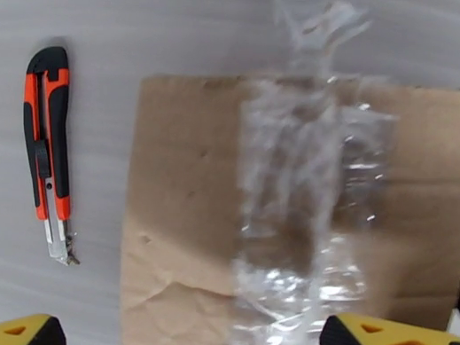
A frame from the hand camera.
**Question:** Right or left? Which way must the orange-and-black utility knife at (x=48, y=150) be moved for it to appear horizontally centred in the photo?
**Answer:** right

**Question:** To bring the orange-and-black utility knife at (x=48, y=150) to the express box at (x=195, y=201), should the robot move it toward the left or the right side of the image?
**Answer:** right

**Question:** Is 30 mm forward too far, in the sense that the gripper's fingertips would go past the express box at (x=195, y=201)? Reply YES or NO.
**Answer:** NO

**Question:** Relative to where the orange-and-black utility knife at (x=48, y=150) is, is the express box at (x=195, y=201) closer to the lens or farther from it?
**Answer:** closer

